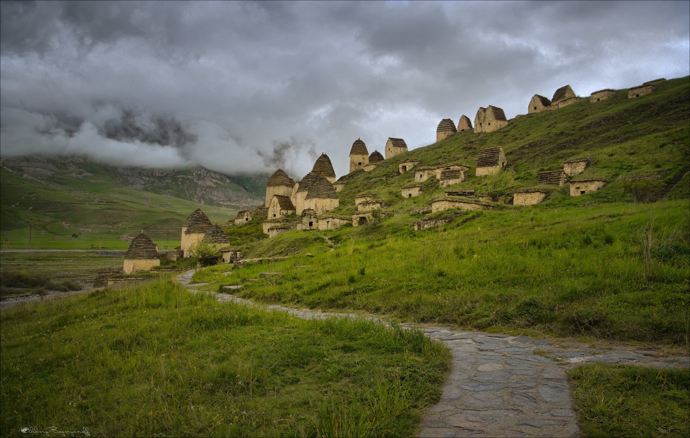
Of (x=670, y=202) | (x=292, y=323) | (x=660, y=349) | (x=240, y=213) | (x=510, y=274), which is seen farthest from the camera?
(x=240, y=213)

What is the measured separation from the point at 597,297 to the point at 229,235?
44006 mm

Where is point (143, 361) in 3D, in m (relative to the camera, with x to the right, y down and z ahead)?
(-3.19, 2.27, 5.84)

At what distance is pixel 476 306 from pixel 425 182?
32.3 meters

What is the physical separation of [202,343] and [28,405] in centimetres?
233

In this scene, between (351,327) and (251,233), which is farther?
(251,233)

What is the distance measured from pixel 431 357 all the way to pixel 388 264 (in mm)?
6373

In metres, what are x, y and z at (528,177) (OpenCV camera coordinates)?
(14.72, -3.33, 29.61)

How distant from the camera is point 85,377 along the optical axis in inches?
223

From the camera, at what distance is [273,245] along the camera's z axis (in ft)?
94.0

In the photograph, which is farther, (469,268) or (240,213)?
(240,213)

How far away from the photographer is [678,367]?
4113mm

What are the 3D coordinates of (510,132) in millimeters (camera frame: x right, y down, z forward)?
(24282, -12700, 53906)

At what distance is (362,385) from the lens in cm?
416

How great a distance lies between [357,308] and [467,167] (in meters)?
31.9

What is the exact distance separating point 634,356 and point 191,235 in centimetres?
4093

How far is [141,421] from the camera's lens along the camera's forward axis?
4043 millimetres

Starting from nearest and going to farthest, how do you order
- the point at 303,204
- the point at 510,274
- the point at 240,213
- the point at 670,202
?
the point at 510,274 → the point at 670,202 → the point at 303,204 → the point at 240,213

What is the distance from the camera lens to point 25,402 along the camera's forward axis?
521 cm

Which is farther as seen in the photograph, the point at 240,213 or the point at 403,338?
the point at 240,213

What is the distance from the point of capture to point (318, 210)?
135 ft

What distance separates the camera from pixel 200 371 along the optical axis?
16.0 feet

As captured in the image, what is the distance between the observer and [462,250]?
10.9 m
